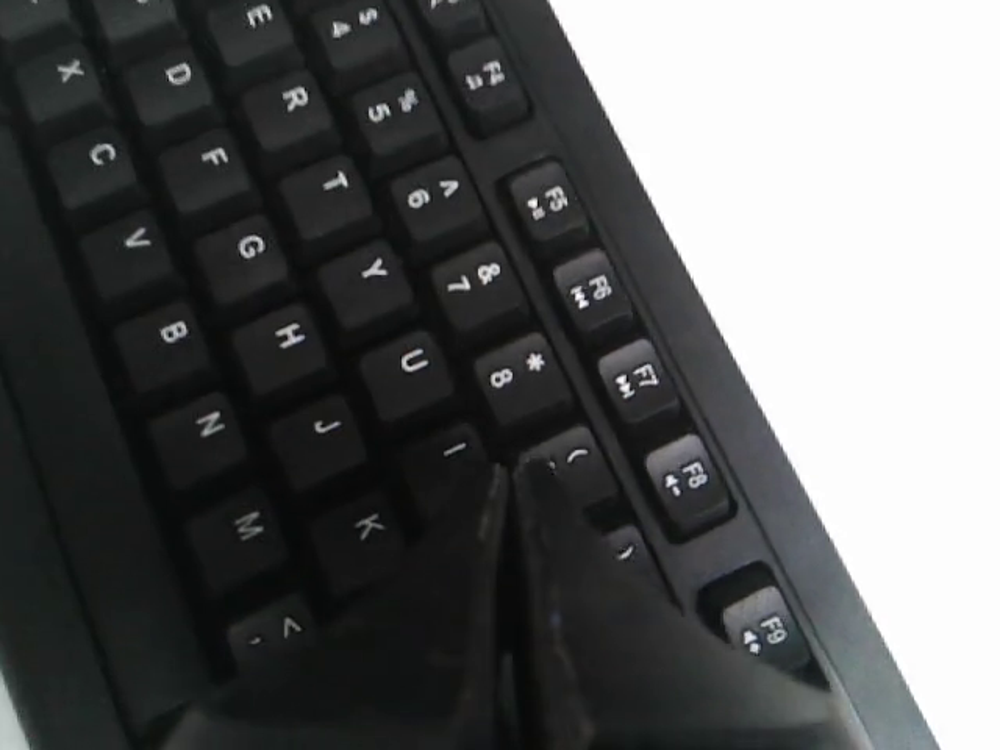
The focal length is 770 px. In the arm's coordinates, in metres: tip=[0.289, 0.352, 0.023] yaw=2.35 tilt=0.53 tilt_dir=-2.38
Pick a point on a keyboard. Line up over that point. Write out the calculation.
Keyboard: at (328, 242)
Going straight down, the gripper lands at: (505, 551)
Gap right in the image ≈ -0.034 m
Gap up in the image ≈ 0.056 m
Image right, in the arm's axes = (cos(yaw), sin(yaw)) = (cos(2.35), sin(2.35)) = (-0.703, 0.711)
Image up, in the arm's axes = (-sin(yaw), cos(yaw)) = (-0.711, -0.703)
Move = gap right × image right + gap up × image up = -0.034 × (-0.703, 0.711) + 0.056 × (-0.711, -0.703) = (-0.016, -0.064) m
Target = tip + move = (0.289, 0.352) + (-0.016, -0.064) = (0.273, 0.288) m
Distance to move = √((-0.016)² + (-0.064)²) = 0.066 m
Lined up before the move (within 0.02 m)? 0.066 ≥ 0.02, so no
